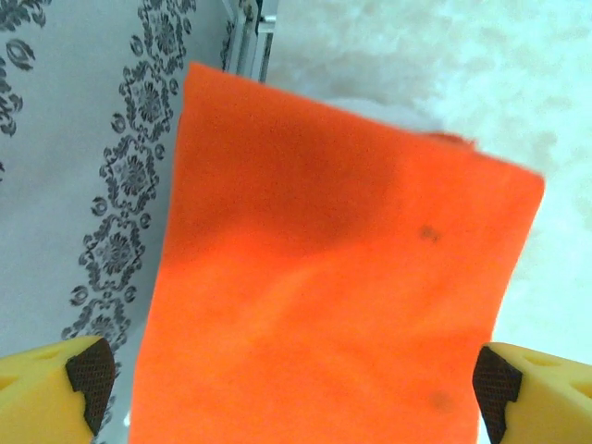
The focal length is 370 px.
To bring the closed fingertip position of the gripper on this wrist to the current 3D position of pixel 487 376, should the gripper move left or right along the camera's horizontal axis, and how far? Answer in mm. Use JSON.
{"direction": "right", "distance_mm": 48}

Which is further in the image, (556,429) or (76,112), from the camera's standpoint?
(76,112)

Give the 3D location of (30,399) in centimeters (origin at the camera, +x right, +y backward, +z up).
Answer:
(-4.8, -6.7, -3.2)

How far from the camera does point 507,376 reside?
0.08m

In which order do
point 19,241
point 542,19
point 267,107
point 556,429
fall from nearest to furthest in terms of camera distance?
1. point 556,429
2. point 267,107
3. point 19,241
4. point 542,19

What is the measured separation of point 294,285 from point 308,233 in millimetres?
25

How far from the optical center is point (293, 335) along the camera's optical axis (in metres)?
0.17

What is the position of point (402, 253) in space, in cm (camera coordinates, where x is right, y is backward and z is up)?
(5.2, -16.6, -1.3)

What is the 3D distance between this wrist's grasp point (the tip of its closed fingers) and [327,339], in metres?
0.08

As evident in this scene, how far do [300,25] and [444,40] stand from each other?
133 mm

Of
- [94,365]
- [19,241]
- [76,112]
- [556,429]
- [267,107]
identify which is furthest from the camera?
[76,112]

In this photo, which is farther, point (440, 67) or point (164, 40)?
point (440, 67)

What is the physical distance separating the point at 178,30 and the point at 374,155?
24.4 cm

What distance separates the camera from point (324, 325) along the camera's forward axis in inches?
6.74

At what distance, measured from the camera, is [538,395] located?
0.233 feet

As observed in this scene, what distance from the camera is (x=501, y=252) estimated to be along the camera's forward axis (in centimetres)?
16.3

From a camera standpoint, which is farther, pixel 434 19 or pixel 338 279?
pixel 434 19

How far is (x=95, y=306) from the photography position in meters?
0.25

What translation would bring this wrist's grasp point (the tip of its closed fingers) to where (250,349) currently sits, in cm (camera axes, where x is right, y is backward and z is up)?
(-1.9, -7.6, -2.4)

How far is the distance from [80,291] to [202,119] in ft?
0.51

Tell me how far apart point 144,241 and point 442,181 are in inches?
9.16

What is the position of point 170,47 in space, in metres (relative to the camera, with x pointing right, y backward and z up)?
(-0.099, -0.300, 0.147)

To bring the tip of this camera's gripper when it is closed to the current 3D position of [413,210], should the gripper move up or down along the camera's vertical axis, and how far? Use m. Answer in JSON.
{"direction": "up", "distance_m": 0.041}

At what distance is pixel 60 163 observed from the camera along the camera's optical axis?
20.5 centimetres

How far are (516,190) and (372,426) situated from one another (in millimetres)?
127

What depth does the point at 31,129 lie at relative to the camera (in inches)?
7.30

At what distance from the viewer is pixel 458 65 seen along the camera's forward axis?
31.3cm
